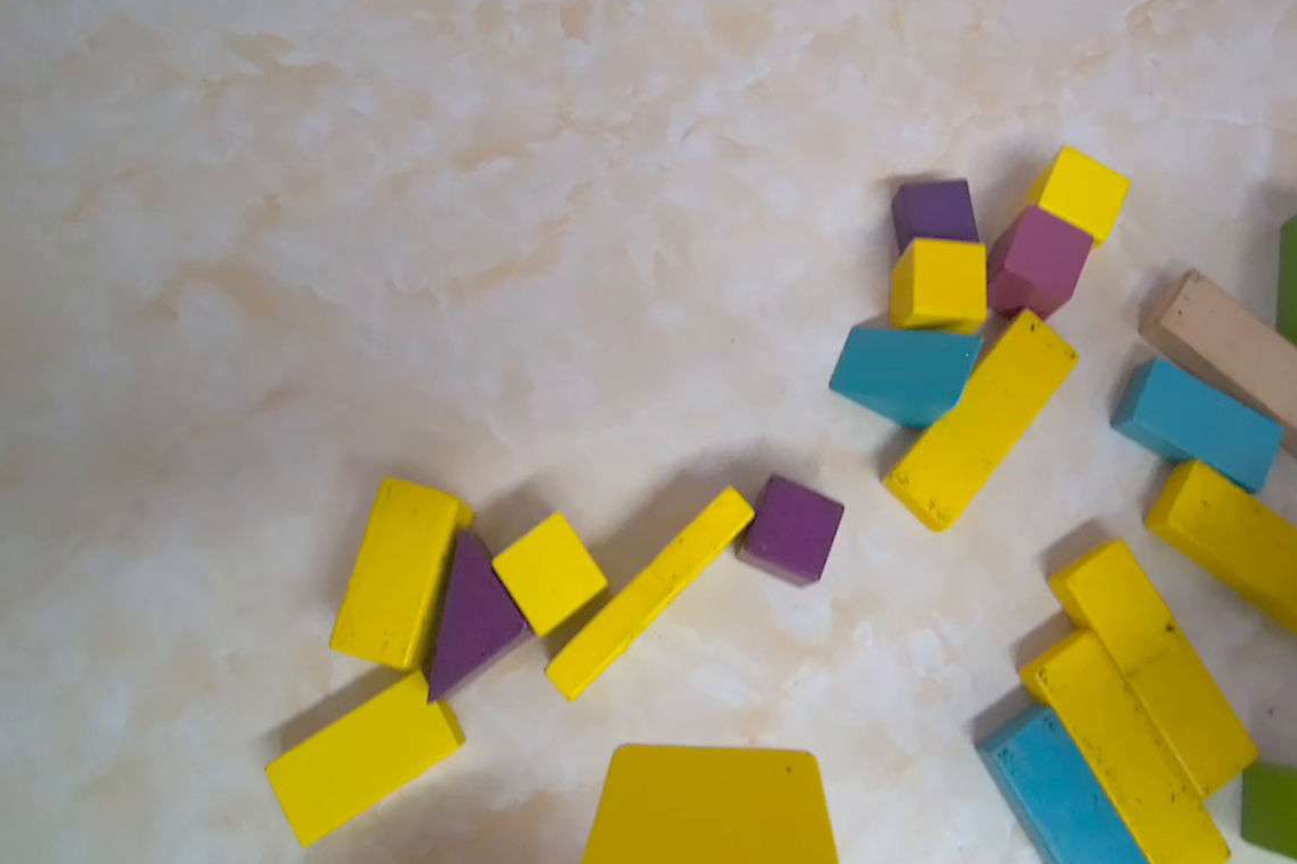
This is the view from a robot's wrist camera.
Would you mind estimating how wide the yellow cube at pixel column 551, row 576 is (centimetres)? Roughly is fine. I'd put it at 3 cm.
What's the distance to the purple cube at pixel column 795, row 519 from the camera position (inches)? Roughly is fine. Looks like 11 in.
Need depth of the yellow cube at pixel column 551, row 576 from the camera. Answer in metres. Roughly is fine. 0.27 m from the camera.
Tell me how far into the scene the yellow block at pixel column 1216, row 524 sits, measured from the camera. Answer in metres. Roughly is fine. About 0.31 m.
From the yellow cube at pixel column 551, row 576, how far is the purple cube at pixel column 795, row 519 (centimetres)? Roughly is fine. Estimated: 9 cm.
